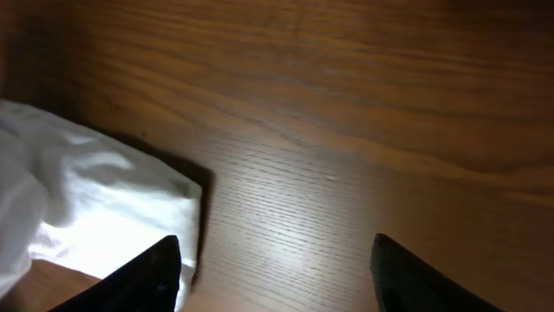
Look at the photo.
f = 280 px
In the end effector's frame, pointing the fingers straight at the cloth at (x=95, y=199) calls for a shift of 17.1 cm to the left and 7.8 cm down.
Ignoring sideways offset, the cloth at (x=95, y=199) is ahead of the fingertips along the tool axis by 15.0 cm.
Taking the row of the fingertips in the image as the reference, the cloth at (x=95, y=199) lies above it.
